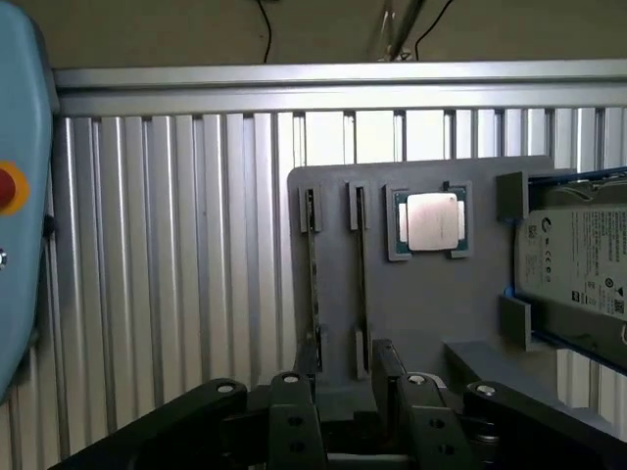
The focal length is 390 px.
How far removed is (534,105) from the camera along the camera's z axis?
30.3 centimetres

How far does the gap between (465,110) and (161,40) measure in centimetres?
109.9

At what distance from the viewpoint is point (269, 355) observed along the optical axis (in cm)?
31.0

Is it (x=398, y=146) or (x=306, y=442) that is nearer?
(x=306, y=442)

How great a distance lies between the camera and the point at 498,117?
1.008 feet

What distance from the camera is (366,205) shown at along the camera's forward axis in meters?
0.276

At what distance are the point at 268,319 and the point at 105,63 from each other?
1.149 meters

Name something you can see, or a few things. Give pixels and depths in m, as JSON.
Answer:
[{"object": "ram", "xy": [360, 263], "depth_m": 0.301}]

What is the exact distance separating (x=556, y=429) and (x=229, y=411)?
74mm

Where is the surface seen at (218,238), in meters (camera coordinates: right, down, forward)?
(-0.075, -0.001, 0.307)

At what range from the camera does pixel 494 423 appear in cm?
9.4

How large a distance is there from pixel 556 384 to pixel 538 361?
25 mm

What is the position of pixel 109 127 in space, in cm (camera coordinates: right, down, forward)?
(-16.1, -8.9, 30.3)

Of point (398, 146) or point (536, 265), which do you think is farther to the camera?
point (398, 146)

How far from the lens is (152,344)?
0.309m

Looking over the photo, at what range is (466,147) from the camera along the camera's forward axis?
0.999 ft

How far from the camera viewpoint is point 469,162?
11.77 inches

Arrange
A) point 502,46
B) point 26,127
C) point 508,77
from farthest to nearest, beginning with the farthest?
point 502,46 → point 508,77 → point 26,127
